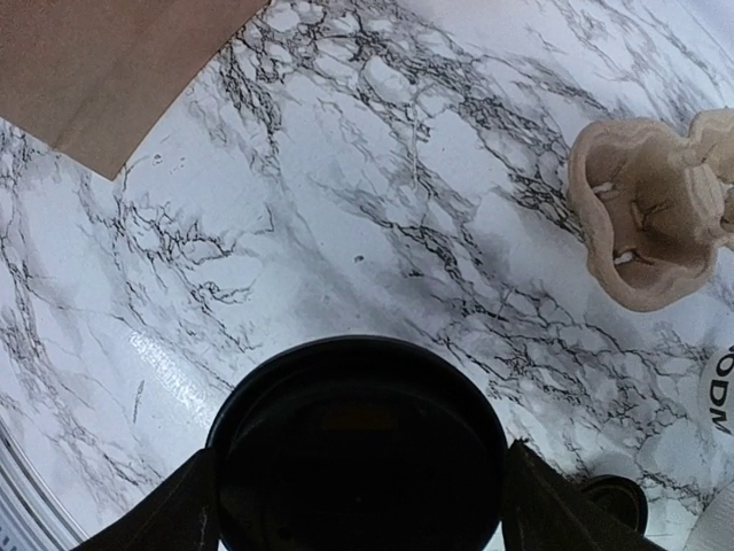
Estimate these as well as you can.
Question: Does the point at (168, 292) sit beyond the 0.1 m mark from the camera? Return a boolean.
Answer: True

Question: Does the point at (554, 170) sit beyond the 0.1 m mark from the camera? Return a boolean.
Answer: True

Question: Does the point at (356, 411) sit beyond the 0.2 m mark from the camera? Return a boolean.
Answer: False

